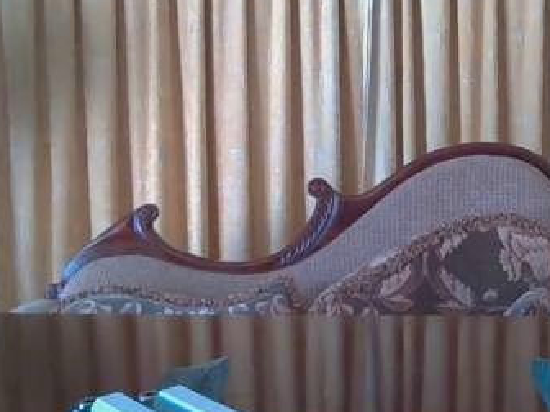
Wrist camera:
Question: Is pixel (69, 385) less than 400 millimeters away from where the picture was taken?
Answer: No.

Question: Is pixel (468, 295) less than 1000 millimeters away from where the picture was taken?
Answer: No.

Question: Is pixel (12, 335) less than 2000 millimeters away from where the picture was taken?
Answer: Yes.

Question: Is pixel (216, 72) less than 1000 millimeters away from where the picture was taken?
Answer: No.

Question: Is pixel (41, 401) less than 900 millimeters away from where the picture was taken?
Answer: Yes.

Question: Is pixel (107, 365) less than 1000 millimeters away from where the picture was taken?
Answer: Yes.

